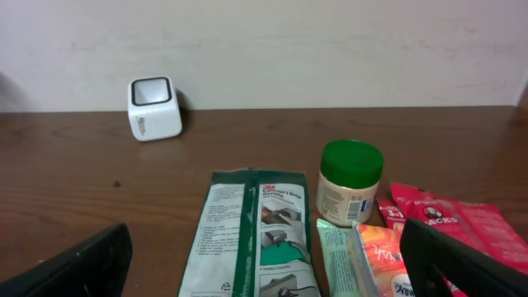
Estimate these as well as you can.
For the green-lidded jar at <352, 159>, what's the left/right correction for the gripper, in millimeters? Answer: 97 right
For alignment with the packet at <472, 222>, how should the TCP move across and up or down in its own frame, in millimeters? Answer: 214 right, then 110 down
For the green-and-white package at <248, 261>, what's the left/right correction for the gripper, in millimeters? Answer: 13 left
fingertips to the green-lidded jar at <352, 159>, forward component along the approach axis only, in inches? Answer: 7.3
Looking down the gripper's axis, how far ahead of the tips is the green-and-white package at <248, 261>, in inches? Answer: 4.7
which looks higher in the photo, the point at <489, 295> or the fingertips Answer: the fingertips
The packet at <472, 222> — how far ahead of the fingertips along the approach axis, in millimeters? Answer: 144
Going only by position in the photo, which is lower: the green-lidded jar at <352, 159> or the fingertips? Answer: the fingertips
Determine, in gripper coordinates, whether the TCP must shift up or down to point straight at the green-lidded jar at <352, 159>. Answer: down
